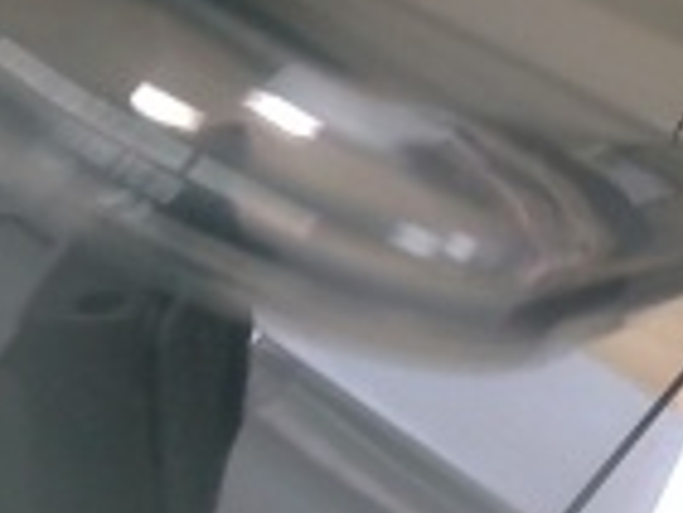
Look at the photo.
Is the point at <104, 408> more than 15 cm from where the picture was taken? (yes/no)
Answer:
no
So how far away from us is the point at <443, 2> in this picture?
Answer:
158.2 cm
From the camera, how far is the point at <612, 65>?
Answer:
145.4 cm
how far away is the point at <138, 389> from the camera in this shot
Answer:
7.1 cm
